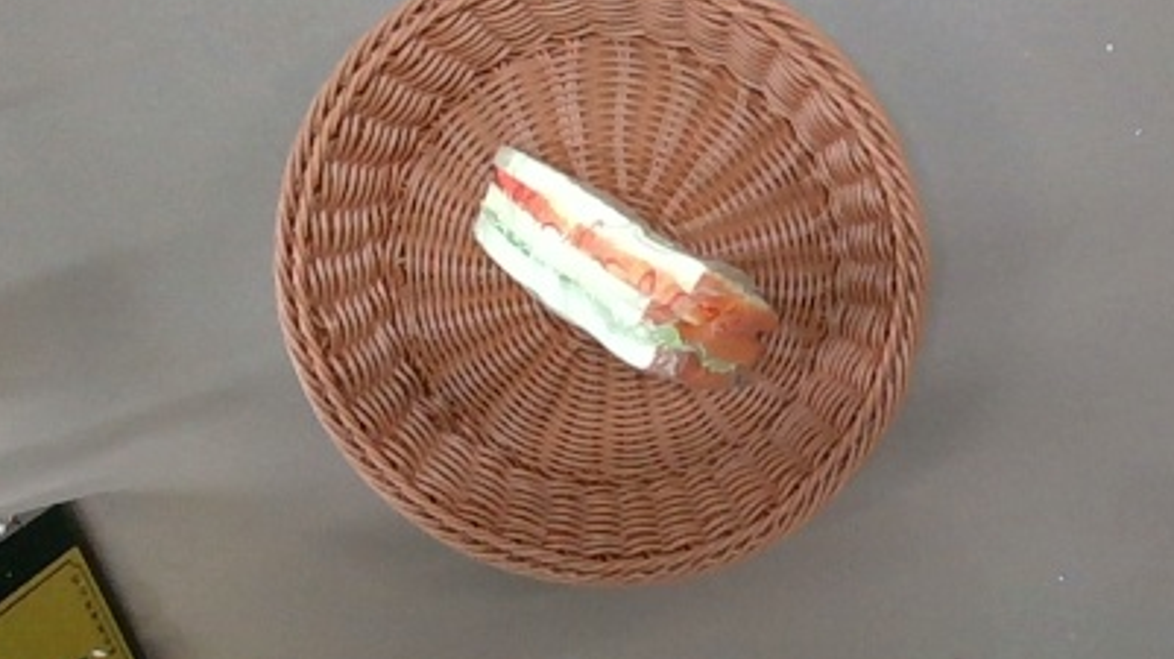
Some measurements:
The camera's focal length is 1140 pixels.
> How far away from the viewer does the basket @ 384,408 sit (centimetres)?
The basket @ 384,408 sits about 54.8 cm away.
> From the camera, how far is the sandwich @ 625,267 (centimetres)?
The depth is 45.5 cm.
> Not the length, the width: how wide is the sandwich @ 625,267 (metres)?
Just about 0.050 m.
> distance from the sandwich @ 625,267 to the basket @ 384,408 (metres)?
Just about 0.166 m.
